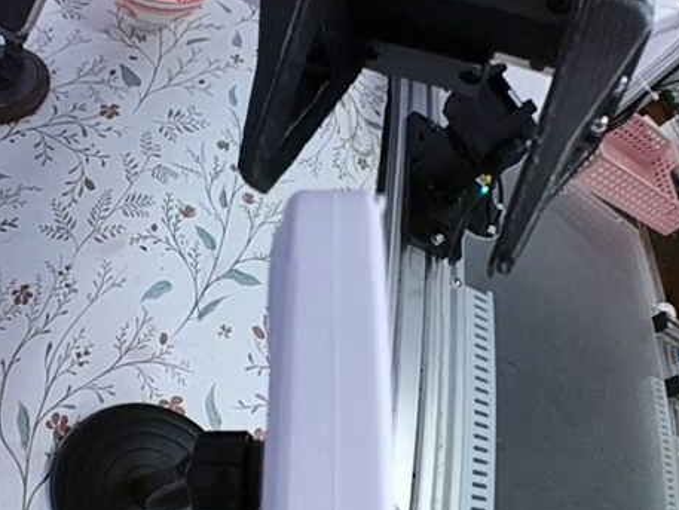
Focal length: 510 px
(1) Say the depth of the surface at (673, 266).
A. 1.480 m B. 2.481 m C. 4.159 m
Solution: B
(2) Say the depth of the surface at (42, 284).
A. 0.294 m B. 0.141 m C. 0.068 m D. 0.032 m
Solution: A
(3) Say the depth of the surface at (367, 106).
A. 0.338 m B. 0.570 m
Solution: B
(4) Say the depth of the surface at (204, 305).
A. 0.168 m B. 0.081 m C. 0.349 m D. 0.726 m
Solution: C
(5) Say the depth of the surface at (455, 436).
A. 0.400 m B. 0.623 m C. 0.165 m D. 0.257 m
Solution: A
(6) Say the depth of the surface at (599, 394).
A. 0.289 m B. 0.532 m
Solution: B
